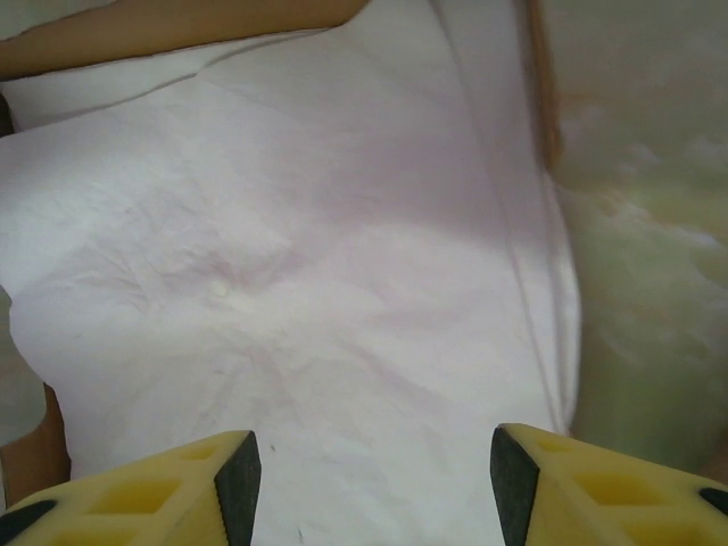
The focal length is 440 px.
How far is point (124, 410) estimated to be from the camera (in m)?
0.178

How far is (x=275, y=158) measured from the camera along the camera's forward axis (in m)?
0.159

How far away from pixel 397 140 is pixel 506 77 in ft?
0.122

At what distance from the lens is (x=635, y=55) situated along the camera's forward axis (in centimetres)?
15.6

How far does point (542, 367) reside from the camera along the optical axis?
0.452 feet

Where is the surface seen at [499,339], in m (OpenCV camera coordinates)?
(0.042, 0.021, 0.139)

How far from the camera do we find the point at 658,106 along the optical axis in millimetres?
155

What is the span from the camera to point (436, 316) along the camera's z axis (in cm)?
14.3

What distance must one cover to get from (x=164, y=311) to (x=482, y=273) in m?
0.119

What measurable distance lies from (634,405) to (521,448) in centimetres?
11.4

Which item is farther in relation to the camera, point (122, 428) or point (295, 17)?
point (122, 428)

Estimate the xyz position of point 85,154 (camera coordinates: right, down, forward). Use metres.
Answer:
(-0.112, -0.048, 0.175)

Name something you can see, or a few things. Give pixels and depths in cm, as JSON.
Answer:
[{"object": "napkin", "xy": [320, 262], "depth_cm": 15.4}]

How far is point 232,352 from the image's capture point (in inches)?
6.46

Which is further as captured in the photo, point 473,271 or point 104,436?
point 104,436

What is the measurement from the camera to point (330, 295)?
15.3 centimetres

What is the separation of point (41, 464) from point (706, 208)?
27.9cm

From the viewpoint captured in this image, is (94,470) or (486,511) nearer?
(486,511)
